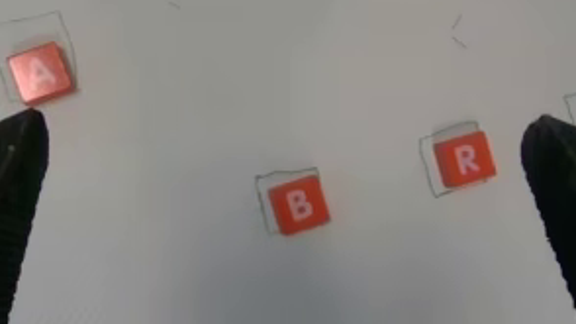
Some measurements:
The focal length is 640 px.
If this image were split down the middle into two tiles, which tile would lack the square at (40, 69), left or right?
right
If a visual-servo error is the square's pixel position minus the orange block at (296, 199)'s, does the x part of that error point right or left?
left
